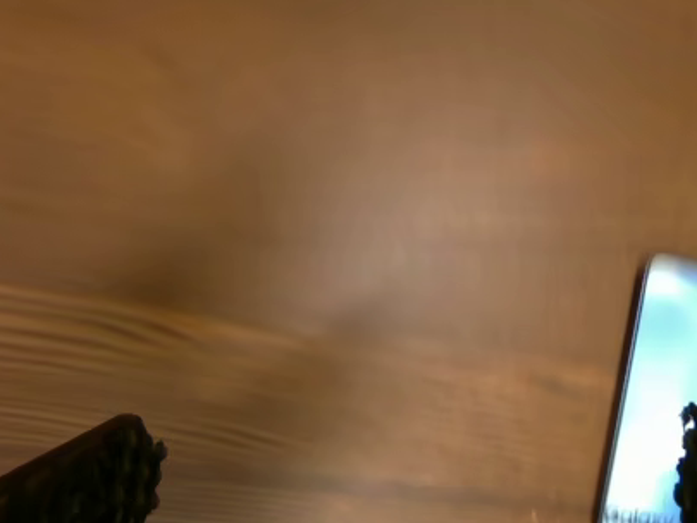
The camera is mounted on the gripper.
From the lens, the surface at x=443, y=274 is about 11.2 inches away.
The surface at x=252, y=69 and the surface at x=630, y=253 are 8.7 inches apart.
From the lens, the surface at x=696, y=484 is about 3.4 inches away.
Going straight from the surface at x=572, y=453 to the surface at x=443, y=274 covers 4.8 inches.
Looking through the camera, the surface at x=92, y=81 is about 10.6 inches away.
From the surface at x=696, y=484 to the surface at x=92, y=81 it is 11.0 inches.
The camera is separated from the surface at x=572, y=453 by 11.4 inches.
